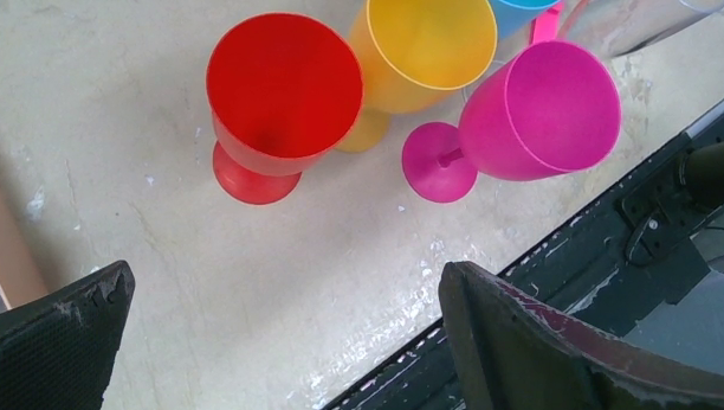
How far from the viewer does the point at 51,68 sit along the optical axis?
378mm

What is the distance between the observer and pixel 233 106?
12.22 inches

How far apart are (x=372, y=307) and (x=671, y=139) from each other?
37.4 cm

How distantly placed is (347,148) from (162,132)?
0.154 meters

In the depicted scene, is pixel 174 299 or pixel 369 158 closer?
pixel 174 299

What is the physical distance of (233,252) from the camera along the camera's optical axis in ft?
1.321

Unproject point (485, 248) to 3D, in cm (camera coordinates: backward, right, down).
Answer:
(-47.0, 11.0, 3.8)

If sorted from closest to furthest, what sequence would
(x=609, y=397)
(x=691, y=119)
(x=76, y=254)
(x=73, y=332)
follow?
1. (x=609, y=397)
2. (x=73, y=332)
3. (x=76, y=254)
4. (x=691, y=119)

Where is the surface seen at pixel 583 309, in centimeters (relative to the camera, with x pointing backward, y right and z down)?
(-48.2, 20.1, 9.5)

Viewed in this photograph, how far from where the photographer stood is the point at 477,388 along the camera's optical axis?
131 mm

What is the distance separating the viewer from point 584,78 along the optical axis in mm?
336

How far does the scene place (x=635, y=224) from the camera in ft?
1.677

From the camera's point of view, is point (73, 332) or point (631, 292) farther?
point (631, 292)

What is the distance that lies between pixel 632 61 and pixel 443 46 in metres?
0.313

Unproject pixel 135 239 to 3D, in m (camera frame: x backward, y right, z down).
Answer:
(-0.381, -0.176, 0.027)

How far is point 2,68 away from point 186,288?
0.731ft

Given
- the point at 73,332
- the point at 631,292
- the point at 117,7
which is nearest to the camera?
the point at 73,332

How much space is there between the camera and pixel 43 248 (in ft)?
1.183

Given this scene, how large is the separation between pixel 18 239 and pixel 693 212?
23.65 inches

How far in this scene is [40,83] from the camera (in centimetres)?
37.4

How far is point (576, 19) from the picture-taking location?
1.219 feet

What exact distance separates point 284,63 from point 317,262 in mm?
179

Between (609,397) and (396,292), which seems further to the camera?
(396,292)
